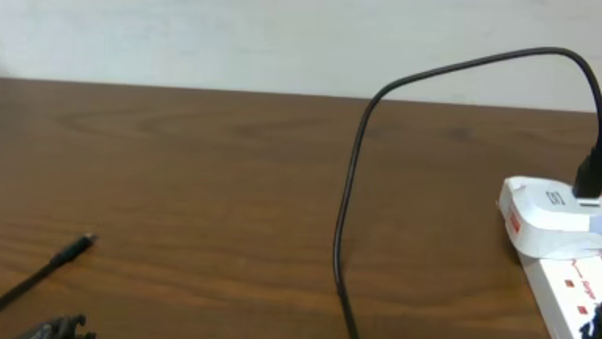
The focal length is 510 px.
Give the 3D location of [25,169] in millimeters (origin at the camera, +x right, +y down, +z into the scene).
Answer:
(-250, 0, 470)

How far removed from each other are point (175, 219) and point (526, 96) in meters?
0.427

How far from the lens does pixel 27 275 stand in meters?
0.352

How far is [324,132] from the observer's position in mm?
533

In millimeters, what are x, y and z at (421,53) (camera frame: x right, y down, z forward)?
(137, -131, 573)

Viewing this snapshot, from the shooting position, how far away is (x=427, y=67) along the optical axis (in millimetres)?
580

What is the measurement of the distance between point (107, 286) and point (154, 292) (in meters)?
0.033

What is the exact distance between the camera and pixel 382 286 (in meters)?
0.340

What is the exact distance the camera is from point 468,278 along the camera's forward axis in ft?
1.131

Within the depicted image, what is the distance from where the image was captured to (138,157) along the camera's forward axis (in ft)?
1.603

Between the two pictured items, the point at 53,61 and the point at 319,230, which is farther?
the point at 53,61

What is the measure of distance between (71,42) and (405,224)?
18.23 inches

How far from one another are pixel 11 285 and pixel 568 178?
458mm

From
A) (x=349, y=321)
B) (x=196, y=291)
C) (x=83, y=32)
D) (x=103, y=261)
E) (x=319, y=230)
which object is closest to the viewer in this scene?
(x=349, y=321)

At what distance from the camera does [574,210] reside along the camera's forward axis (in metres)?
0.327

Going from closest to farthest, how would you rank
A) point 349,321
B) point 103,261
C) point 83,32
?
1. point 349,321
2. point 103,261
3. point 83,32

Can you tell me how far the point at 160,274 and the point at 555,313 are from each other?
0.841 ft

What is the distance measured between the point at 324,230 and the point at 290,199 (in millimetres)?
50

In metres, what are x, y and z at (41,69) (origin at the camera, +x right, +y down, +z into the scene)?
(-0.320, -0.124, 0.640)

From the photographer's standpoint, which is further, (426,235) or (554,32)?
(554,32)

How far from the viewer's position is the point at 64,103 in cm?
59.0

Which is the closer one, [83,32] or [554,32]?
[554,32]

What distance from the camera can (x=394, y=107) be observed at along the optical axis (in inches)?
23.02
